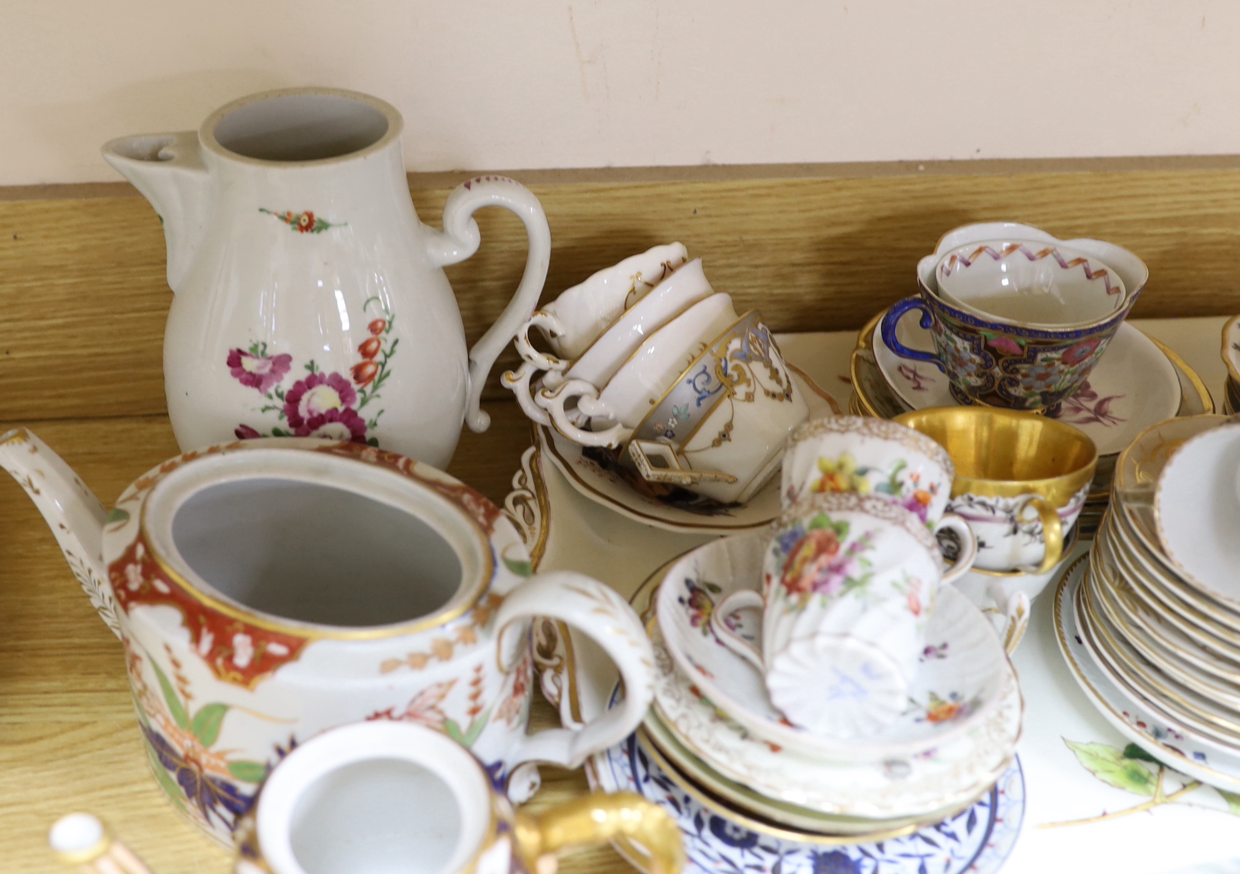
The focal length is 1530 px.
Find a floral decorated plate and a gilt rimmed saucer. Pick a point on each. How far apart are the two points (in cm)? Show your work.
Floral decorated plate: pixel (809, 849), depth ~ 61.8 cm
Gilt rimmed saucer: pixel (836, 780), depth ~ 58.4 cm
Gap in the image plane ~ 3.6 cm
Depth gap = 61.8 - 58.4 = 3.4 cm
Straight-line distance = sqrt(gap in the image plane**2 + depth gap**2) = sqrt(3.6**2 + 3.4**2) = 5.0 cm
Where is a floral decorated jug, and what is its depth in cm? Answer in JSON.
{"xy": [319, 278], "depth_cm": 67.5}
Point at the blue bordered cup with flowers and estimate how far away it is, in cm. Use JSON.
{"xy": [1017, 313], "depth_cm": 82.4}
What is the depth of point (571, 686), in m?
0.669
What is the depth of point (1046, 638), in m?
0.722
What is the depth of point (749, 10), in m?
0.818
